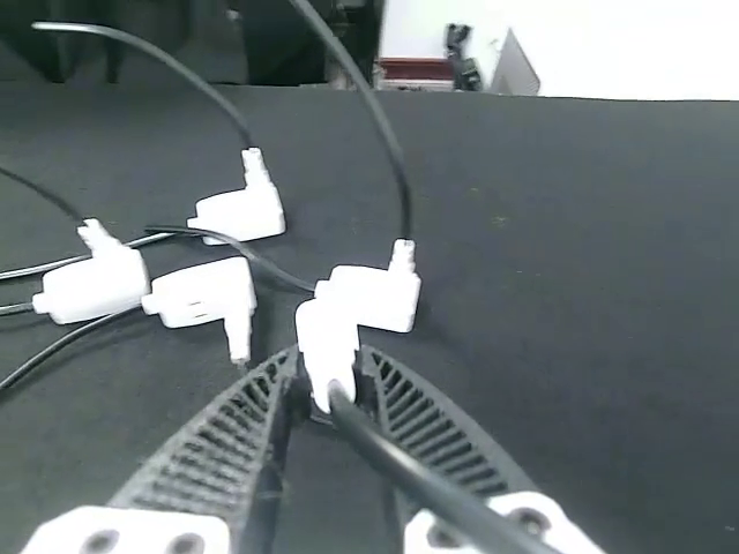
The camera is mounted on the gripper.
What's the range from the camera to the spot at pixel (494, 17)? around 129 cm
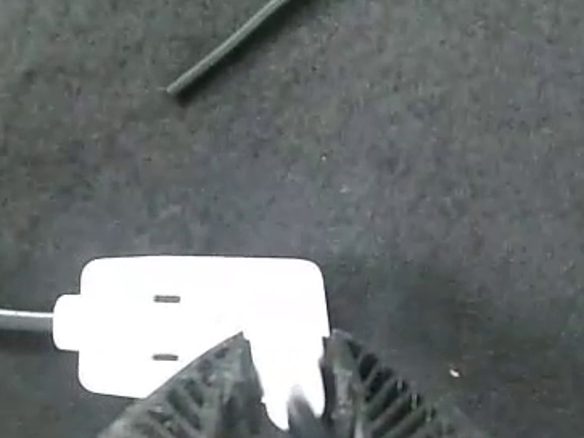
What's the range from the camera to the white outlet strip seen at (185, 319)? around 14 cm
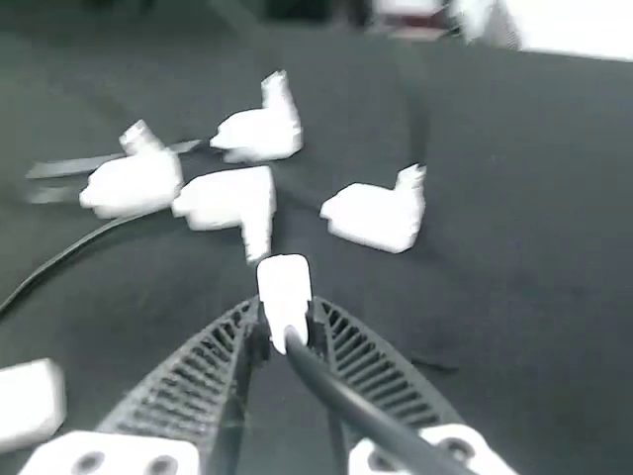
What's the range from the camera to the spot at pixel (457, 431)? around 7 cm
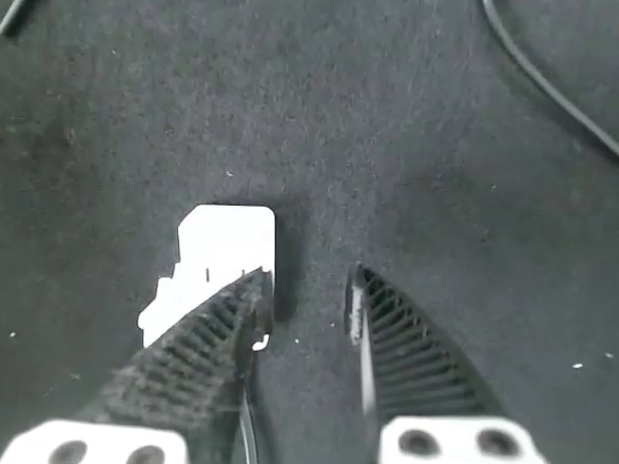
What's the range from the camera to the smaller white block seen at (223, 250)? around 16 cm
